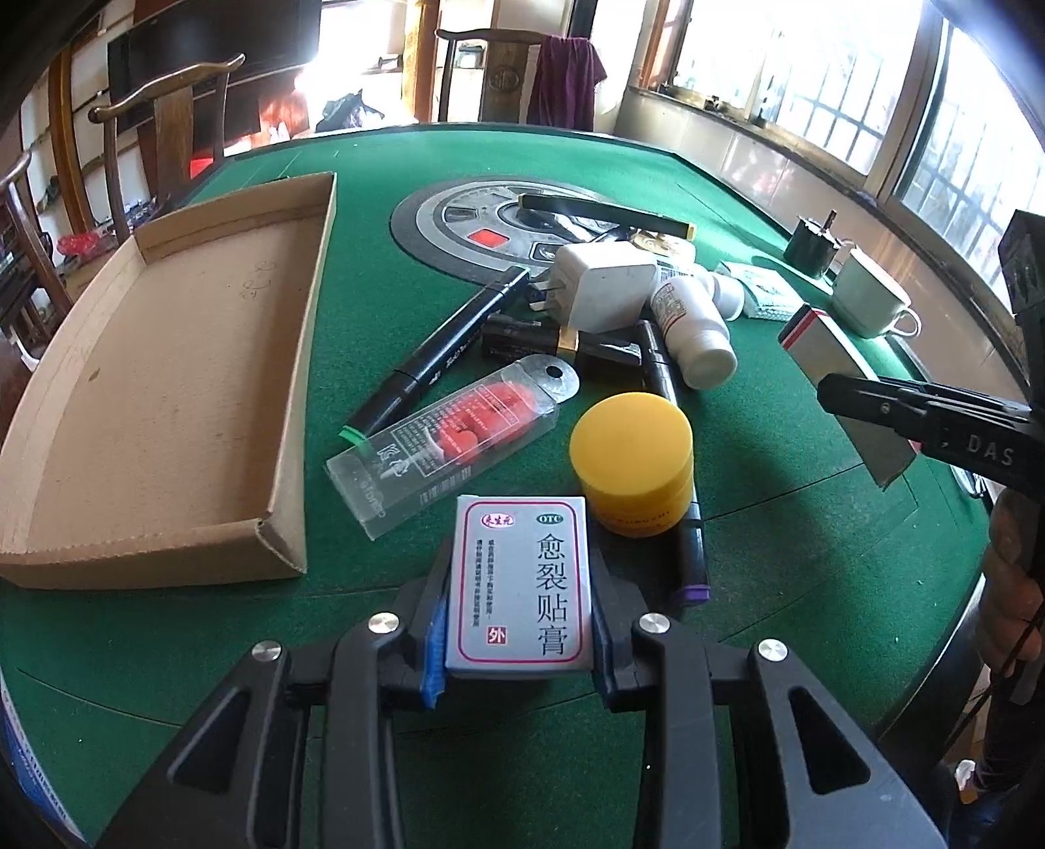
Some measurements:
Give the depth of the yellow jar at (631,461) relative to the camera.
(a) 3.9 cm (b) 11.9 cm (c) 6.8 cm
b

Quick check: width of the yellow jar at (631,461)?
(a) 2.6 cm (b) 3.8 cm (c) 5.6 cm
b

